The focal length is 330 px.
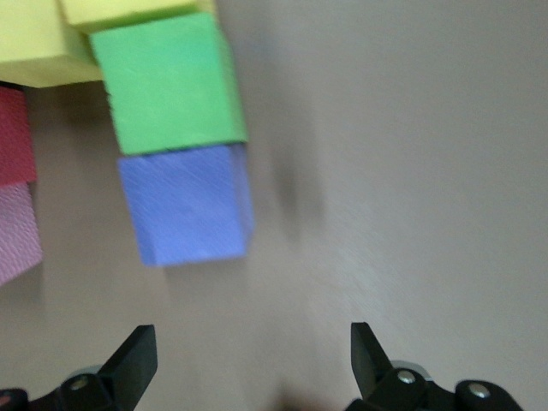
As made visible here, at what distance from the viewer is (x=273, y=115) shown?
22.2 cm

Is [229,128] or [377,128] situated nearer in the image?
[229,128]

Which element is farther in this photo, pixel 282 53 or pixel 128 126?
pixel 282 53

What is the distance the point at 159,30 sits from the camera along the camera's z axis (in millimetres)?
158

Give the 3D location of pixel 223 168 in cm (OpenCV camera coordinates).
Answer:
(-2.7, -2.0, 17.2)

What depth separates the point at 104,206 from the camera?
0.771 feet

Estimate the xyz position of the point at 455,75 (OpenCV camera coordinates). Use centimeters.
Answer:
(11.8, -8.6, 21.6)

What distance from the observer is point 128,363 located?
120mm

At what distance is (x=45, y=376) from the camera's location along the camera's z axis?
0.262m

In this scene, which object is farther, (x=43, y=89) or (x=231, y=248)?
(x=43, y=89)

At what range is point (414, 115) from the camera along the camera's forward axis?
221mm

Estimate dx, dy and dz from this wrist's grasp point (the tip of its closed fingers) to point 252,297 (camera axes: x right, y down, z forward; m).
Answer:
(-0.007, 0.008, 0.083)

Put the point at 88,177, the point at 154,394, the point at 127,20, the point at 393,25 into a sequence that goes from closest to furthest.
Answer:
1. the point at 127,20
2. the point at 393,25
3. the point at 88,177
4. the point at 154,394

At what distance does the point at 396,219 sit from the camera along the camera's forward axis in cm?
23.5

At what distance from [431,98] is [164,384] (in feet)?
0.950

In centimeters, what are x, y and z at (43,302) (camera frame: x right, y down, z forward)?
(-17.7, 7.3, 25.0)

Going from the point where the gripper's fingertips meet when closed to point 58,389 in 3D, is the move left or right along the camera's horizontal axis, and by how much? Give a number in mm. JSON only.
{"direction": "left", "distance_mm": 56}

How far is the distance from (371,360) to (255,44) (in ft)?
0.632

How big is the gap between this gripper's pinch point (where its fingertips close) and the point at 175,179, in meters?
0.086

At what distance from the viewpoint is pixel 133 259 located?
243 mm

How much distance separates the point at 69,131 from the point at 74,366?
0.601ft

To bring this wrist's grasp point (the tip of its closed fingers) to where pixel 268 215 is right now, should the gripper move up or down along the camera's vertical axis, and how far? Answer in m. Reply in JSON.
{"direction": "up", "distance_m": 0.054}

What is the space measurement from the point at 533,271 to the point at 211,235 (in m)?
0.235

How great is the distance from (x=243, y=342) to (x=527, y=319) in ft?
0.709

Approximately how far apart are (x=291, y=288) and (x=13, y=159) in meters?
0.204

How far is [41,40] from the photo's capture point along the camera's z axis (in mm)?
159

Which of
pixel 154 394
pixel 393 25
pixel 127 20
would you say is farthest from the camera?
pixel 154 394
